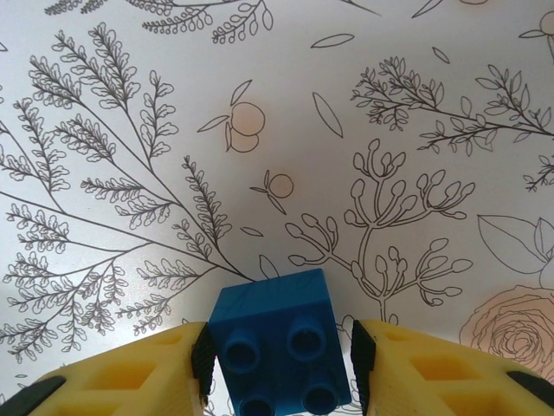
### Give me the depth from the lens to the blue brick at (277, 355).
0.086 m

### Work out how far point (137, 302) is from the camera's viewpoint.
0.104 m

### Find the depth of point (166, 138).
0.093 m

